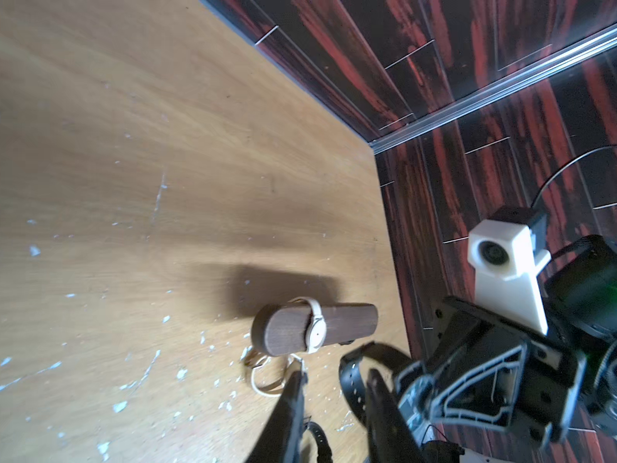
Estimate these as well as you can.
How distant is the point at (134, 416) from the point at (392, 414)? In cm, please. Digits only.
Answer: 25.8
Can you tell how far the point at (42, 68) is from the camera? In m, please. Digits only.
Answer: 0.244
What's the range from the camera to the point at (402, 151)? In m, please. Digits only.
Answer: 0.843
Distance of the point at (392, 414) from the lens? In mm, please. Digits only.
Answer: 67
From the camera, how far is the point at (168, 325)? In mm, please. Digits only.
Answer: 269
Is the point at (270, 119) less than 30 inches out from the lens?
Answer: Yes.
